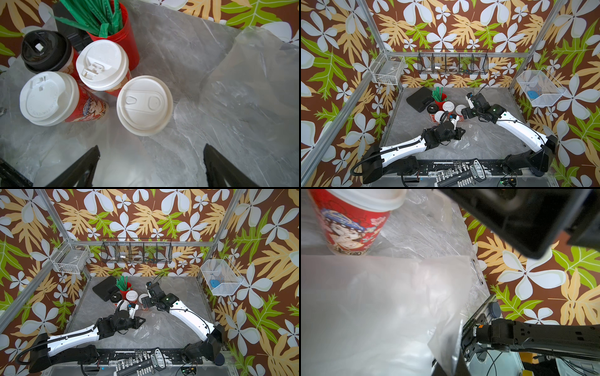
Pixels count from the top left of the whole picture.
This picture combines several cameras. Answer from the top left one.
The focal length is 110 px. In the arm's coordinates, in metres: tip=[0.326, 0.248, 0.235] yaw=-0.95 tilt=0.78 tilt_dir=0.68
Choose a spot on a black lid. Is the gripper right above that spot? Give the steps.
Black lid: pixel (43, 50)
Going straight down, the gripper lands at: (153, 136)
Error right in the picture ≈ -0.196 m
Error up in the picture ≈ 0.145 m
Picture right, in the arm's axes = (cos(yaw), sin(yaw)) = (cos(-0.95), sin(-0.95)) = (0.582, -0.813)
Picture up, in the arm's axes = (-sin(yaw), cos(yaw)) = (0.813, 0.582)
Move = error right · picture right + error up · picture up = -0.196 · (0.582, -0.813) + 0.145 · (0.813, 0.582) = (0.004, 0.244) m
New position = tip + move = (0.326, 0.248) + (0.004, 0.244) = (0.330, 0.492) m
Distance to move = √(0.004² + 0.244²) = 0.244 m
Lined up (within 0.02 m)? 0.244 ≥ 0.02, so no
